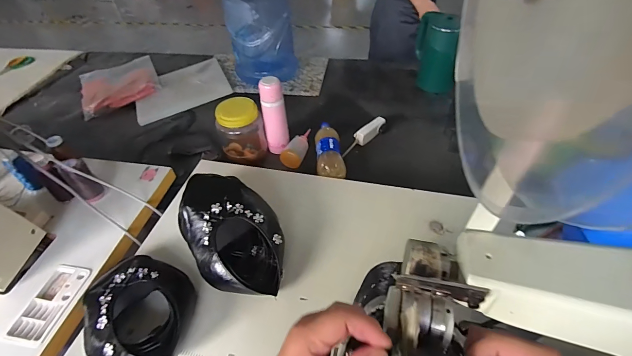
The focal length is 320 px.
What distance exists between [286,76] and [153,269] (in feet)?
2.871

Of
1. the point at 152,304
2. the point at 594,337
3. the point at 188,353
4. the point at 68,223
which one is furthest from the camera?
the point at 68,223

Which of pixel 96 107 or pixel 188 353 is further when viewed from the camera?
pixel 96 107

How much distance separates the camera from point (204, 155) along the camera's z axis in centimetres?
99.7

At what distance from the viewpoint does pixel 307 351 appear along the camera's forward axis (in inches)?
9.30

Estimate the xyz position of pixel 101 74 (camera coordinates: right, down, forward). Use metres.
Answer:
(-0.894, -0.430, 1.344)

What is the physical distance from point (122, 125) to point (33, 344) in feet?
2.330

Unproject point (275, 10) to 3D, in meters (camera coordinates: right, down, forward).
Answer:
(-0.133, -0.553, 1.066)

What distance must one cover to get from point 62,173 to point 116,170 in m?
0.148

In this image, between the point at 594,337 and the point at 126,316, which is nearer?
the point at 594,337

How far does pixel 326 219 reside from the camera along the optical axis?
28.17 inches

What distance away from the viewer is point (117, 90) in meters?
1.228

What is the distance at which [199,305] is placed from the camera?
0.617 metres

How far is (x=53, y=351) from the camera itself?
0.568 metres

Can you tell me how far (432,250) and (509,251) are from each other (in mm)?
54

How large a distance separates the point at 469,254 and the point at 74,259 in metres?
0.771

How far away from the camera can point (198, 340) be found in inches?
22.64

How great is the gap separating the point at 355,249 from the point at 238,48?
0.858 meters

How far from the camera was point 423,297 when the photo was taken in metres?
0.266

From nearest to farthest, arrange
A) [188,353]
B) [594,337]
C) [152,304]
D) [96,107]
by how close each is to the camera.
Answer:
[594,337]
[188,353]
[152,304]
[96,107]

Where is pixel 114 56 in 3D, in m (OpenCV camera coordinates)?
(-0.921, -0.557, 1.475)

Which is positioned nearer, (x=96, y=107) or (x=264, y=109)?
(x=264, y=109)

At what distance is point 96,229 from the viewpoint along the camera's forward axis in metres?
0.710
